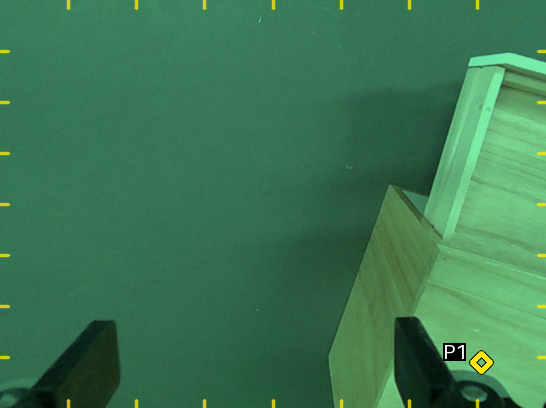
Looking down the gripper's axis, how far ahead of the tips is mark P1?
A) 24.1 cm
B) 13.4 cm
A
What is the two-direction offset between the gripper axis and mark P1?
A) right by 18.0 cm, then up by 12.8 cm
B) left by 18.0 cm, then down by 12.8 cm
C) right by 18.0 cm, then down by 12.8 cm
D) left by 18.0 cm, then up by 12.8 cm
C
